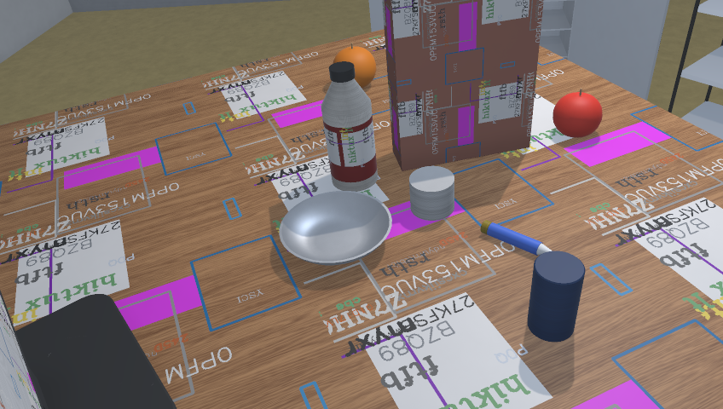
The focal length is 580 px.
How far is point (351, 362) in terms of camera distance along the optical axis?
542mm

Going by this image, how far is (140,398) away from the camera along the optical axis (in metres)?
0.520

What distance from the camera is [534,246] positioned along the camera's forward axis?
24.58 inches

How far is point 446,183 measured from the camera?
679mm

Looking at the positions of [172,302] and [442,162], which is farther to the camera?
[442,162]

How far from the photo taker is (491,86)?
28.87 inches

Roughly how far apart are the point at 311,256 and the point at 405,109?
22.2 cm

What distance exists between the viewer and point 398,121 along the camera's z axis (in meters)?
0.739

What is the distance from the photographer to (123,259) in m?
0.691

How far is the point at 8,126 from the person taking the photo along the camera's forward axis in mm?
1002

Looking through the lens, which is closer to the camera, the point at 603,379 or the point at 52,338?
the point at 603,379

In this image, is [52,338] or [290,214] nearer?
[52,338]

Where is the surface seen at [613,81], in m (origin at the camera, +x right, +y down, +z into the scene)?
(1.077, -0.527, 2.493)

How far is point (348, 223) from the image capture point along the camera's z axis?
699mm

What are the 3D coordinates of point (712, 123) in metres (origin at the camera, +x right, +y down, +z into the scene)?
(1.184, -0.272, 1.967)

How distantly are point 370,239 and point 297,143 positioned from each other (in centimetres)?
25.8

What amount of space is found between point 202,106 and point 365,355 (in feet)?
1.996

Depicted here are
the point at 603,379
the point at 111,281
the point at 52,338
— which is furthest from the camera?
the point at 111,281

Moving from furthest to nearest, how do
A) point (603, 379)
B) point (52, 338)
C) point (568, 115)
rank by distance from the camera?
point (568, 115), point (52, 338), point (603, 379)

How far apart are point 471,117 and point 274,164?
0.280m

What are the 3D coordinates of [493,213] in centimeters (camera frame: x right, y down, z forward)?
(15.7, 1.1, 69.6)

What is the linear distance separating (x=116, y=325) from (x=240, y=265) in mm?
143

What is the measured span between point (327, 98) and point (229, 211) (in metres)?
0.194
